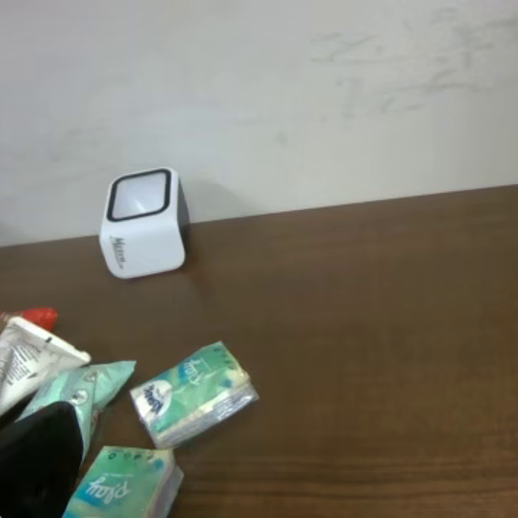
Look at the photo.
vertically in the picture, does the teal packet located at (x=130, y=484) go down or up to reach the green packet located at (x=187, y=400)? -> up
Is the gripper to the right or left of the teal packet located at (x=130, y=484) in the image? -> right
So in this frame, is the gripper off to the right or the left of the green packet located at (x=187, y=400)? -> right
